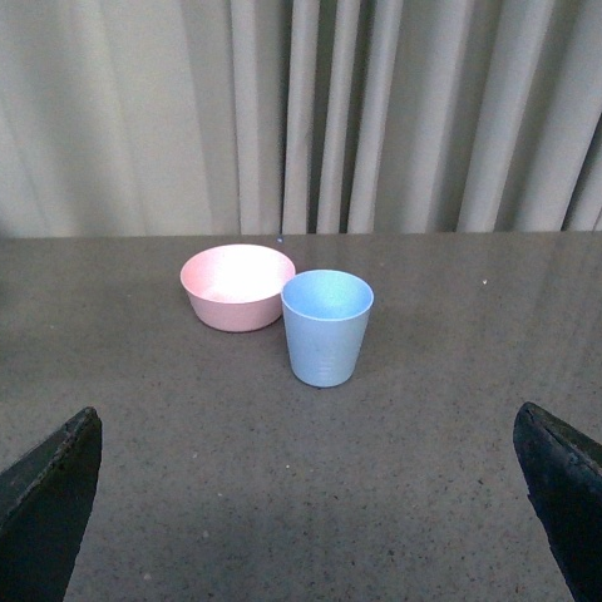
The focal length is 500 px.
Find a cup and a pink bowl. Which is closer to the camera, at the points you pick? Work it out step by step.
Cup: at (327, 304), depth: about 45.9 cm
Pink bowl: at (232, 282), depth: about 58.0 cm
Depths: 45.9 < 58.0
Closer to the camera: cup
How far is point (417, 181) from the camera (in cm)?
68.0
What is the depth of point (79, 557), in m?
0.314
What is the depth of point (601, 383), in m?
0.439
